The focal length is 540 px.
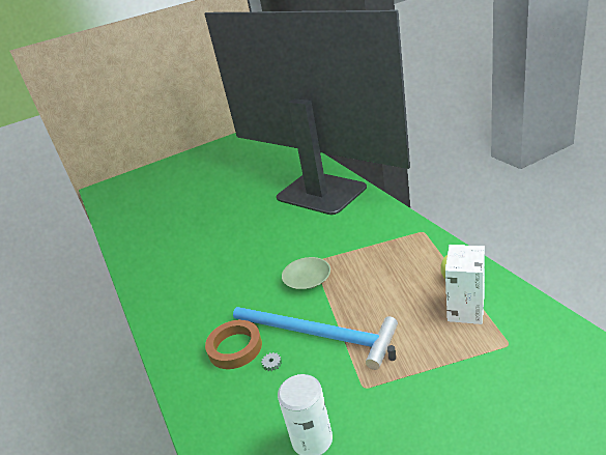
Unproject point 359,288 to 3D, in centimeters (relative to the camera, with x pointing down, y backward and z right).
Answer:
(13.0, -115.0, 12.2)

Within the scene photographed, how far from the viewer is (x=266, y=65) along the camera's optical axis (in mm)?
1381

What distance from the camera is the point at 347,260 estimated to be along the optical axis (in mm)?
1238

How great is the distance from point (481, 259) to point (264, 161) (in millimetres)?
949

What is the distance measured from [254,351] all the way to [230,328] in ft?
0.283

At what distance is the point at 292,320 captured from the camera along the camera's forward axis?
1.067 meters

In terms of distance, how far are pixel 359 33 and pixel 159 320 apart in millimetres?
760

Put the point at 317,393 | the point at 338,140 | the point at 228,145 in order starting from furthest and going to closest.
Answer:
the point at 228,145
the point at 338,140
the point at 317,393

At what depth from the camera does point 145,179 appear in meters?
1.799

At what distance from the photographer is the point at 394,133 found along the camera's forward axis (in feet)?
4.074

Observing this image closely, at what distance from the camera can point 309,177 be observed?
146.9cm

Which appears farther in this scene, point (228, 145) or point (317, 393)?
point (228, 145)

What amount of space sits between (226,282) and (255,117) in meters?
0.512

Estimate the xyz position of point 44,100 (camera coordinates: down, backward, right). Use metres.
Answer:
(-0.392, -1.664, -0.797)

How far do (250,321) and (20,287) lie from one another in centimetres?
186.9

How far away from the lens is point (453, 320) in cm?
102.0

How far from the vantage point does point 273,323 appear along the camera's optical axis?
1.082m

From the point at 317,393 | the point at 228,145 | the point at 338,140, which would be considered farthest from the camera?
the point at 228,145

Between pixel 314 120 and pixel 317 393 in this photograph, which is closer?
pixel 317 393

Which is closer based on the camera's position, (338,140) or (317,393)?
(317,393)

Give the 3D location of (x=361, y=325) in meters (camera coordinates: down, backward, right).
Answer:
(0.193, -1.057, 0.114)

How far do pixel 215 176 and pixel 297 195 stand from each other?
1.138 feet

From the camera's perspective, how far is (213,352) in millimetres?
1035
